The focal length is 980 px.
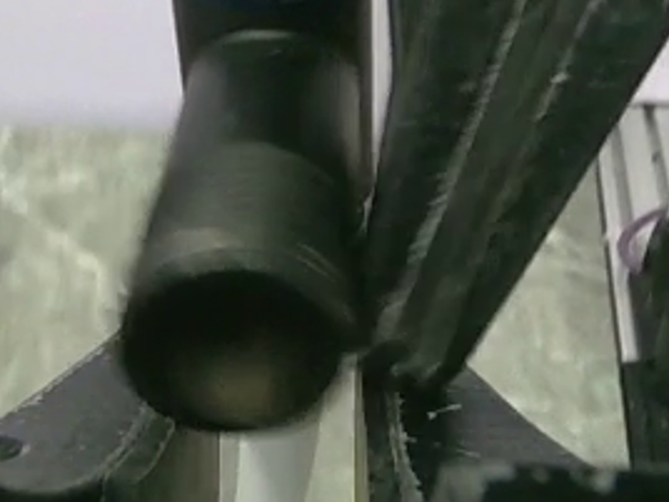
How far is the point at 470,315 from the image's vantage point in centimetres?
8.6

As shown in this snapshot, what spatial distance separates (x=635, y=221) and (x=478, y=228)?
644 millimetres

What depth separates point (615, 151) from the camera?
0.751 meters

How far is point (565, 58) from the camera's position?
0.231 ft

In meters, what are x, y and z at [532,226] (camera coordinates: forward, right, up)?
(0.080, 0.016, 0.002)

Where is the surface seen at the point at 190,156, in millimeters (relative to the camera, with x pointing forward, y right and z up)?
(93, -14, 9)

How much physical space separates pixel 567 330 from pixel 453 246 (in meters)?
0.561

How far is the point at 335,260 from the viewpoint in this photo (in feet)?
0.279

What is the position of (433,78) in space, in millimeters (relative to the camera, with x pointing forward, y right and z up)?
(74, 8, 13)

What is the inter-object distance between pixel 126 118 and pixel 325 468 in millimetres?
859

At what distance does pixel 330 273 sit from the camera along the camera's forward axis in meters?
0.083

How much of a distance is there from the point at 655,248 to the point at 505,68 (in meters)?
0.440

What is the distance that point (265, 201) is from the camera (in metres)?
0.086

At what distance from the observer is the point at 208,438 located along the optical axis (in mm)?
81

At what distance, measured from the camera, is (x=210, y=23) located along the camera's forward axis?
109 millimetres

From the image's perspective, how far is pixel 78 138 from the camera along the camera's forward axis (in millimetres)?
811

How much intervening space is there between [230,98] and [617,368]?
53.8 cm
